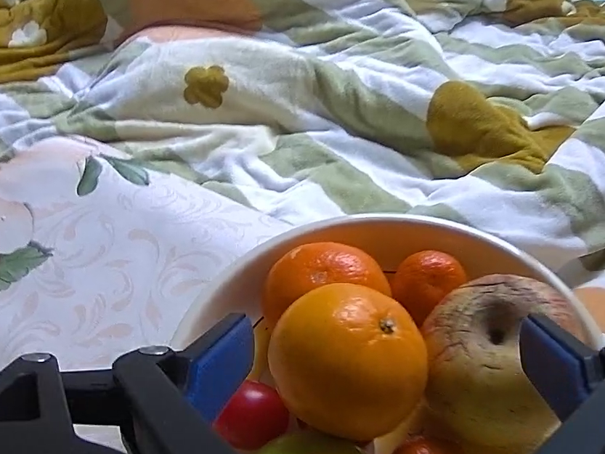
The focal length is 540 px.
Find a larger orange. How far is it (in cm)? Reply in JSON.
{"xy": [348, 355], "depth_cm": 17.0}
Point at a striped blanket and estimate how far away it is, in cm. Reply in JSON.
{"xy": [309, 70], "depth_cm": 67.3}
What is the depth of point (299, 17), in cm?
81.2
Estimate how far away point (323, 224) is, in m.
0.269
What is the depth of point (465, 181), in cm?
55.5
